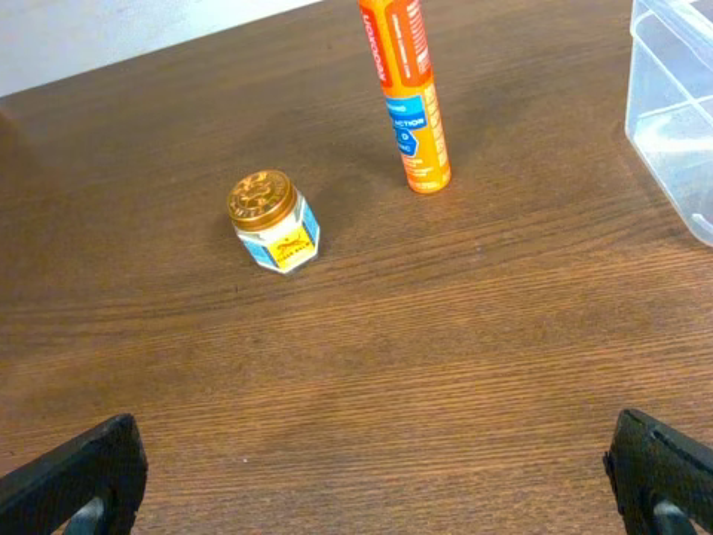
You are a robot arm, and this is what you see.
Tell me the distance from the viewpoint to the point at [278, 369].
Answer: Maybe 256 millimeters.
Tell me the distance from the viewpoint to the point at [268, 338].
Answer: Maybe 271 millimeters.
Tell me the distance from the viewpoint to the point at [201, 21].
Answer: Maybe 573 millimeters.
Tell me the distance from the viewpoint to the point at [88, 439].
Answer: Maybe 83 millimeters.
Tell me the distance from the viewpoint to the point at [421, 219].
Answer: Maybe 292 millimeters.
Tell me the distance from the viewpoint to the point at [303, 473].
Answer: Maybe 217 millimeters.
